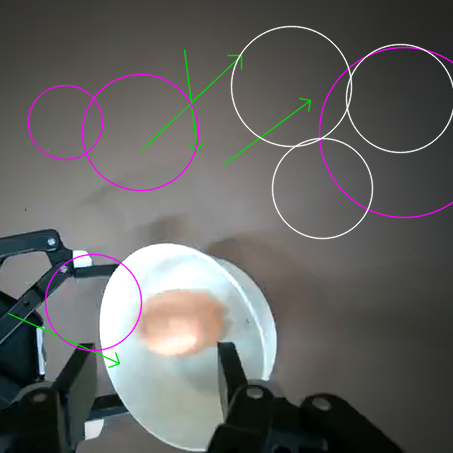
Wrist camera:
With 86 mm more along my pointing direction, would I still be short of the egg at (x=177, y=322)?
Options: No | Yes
No
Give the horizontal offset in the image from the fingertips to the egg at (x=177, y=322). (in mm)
Right: 8 mm
